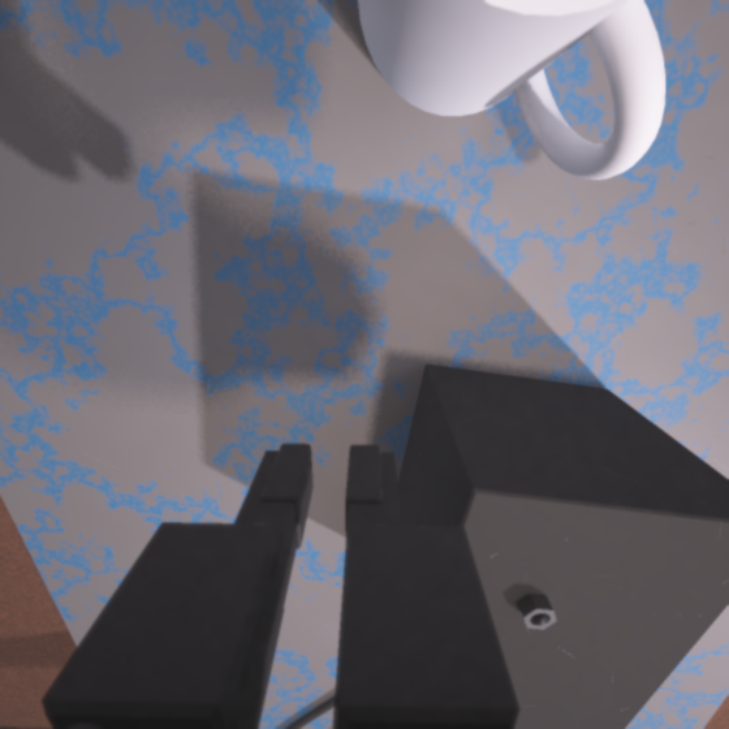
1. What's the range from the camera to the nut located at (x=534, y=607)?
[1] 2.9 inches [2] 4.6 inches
[2]
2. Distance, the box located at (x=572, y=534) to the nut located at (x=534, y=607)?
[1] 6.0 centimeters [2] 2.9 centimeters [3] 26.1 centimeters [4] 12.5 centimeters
[2]
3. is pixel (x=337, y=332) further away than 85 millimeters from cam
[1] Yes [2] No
[1]
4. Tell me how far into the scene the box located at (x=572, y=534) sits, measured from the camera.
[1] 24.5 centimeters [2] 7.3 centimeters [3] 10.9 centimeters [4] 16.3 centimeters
[3]
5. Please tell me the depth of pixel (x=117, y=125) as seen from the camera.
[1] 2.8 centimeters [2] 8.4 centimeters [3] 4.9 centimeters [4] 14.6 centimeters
[4]
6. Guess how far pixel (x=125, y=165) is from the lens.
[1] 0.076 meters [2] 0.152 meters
[2]
